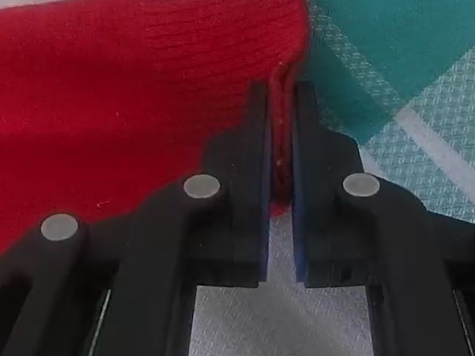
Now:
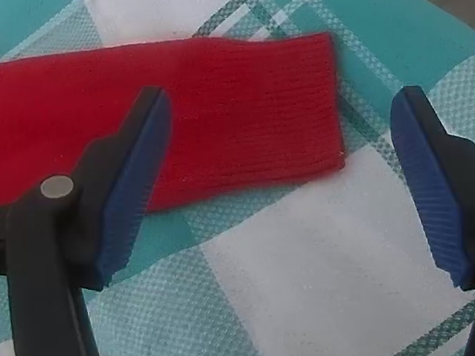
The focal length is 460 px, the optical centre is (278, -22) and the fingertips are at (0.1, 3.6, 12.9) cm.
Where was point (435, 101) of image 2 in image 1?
[460, 83]
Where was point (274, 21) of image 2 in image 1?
out of view
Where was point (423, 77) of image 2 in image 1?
[447, 50]
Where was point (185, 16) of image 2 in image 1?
out of view
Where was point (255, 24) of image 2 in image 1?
out of view
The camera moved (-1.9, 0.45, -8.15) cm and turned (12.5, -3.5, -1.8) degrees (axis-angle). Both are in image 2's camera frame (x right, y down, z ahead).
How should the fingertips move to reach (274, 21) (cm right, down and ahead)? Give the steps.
Same point in image 1: out of view, so can't triangulate
Depth ~ 22.4 cm
Right of the camera = (x - centre x) * depth / focal length = (274 - 278) * 22.4 / 460 = -0.2 cm
Down from the camera = (y - centre y) * depth / focal length = (21 - (-22)) * 22.4 / 460 = 2.1 cm
Offset = (right, down, depth) - fingertips = (-0.2, 2.1, 22.4) - (0.1, 3.6, 12.9) = (-0.3, -1.5, 9.5) cm
Would closing now pinch that exact spot? no
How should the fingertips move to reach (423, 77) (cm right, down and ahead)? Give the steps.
Same point in image 1: (447, 50)
Lens distortion: large, but it has little effect on this depth
Without the rotation = (447, 50) rotated by (-12.5, 3.5, 1.8) degrees = (488, 168)
Shift in y = 168 - 77 = 91 px
Pixels from centre = 168 - (-22) = 190 px
Depth = (focal length * move down - pixels from centre * move ahead) / shift = (460 * 0.45 - 190 * (-8.15)) / 91 = (207 - (-1548.5)) / 91 = 1755.5 / 91 = 19.3 cm
Right of the camera ~ 6.4 cm
Down from the camera ~ 4.4 cm
Offset = (right, down, depth) - fingertips = (6.4, 4.4, 19.3) - (0.1, 3.6, 12.9) = (6.3, 0.8, 6.4) cm
Would closing now pinch that exact spot? no
